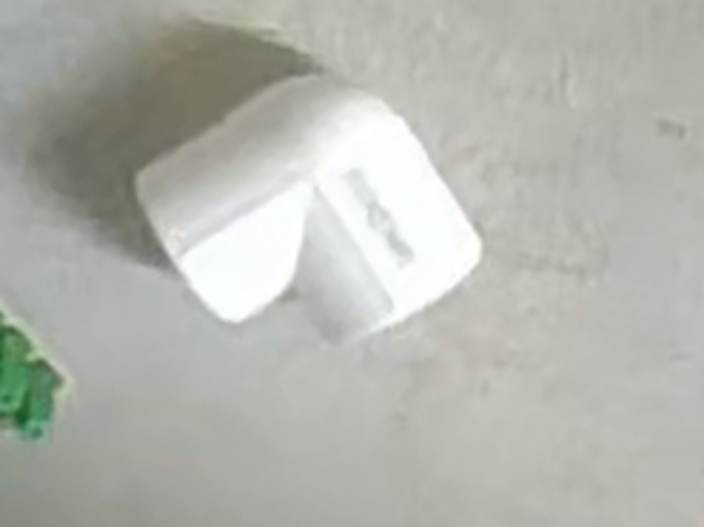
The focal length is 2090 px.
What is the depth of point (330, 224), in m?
0.326
